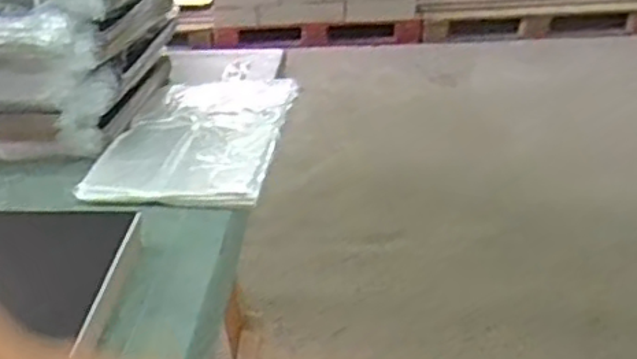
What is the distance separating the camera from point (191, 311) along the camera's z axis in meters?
0.813

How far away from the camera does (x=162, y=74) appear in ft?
4.791

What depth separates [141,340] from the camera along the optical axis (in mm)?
773

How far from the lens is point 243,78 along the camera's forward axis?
1.536m

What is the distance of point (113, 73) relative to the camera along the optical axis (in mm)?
1162

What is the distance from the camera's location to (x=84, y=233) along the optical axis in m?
0.918

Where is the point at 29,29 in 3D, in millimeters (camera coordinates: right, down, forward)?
(-398, -210, 1028)

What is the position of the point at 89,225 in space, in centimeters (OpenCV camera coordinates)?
(-28.1, 5.6, 92.4)

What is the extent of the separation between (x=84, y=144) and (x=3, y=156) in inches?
5.54

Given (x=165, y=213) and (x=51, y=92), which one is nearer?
(x=165, y=213)

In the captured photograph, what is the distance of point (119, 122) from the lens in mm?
1262

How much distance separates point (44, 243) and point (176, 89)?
60.7cm

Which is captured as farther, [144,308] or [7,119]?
[7,119]

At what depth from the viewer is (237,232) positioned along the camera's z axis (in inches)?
38.89

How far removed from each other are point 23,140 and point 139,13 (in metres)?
0.296

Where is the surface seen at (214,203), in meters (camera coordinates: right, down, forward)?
(-0.137, 0.031, 1.012)

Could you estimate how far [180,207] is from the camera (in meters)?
1.006

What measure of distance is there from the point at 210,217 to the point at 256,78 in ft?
1.932

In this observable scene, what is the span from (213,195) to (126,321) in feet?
0.884

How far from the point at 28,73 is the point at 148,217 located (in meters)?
0.323

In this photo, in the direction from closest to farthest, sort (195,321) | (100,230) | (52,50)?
(195,321), (100,230), (52,50)

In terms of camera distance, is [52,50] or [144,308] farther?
[52,50]

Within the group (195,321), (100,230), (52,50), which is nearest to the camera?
(195,321)
